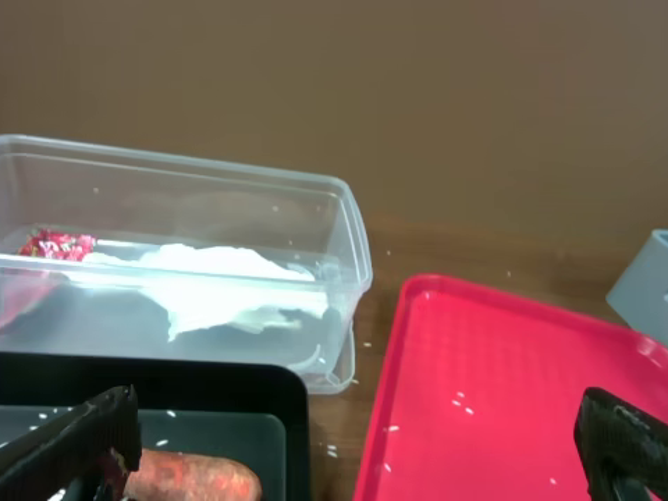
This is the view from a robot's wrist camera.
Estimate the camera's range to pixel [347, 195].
The camera is 43.0 cm from pixel [347, 195].
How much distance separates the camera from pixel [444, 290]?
Roughly 49.7 cm from the viewpoint.
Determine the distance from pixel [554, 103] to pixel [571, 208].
It's about 15.8 cm.
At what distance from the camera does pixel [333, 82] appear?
55.4 cm, roughly.
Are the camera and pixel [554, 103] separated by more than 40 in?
No.
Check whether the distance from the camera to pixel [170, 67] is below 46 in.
Yes.
